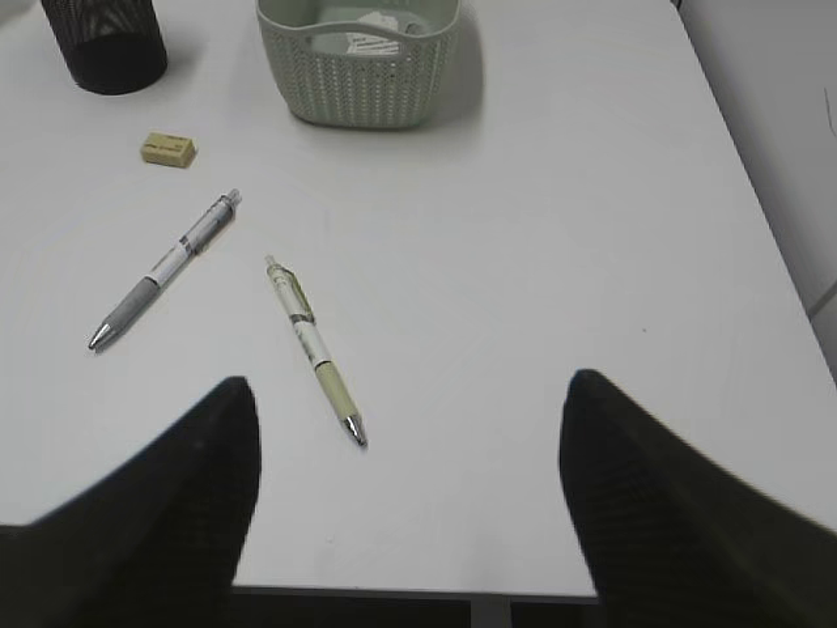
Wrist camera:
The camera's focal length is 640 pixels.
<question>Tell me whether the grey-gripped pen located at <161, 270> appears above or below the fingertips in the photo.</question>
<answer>Above.</answer>
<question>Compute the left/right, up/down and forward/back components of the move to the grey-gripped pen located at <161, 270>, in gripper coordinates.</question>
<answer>Left: 6.1 in, down: 3.3 in, forward: 11.1 in.</answer>
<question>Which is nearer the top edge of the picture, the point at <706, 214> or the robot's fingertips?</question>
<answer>The point at <706, 214>.</answer>
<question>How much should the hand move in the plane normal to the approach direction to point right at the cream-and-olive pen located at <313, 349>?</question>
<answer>Left: 2.2 in, down: 4.6 in.</answer>
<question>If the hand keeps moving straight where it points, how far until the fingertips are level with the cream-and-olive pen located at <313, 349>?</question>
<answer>9.1 in.</answer>
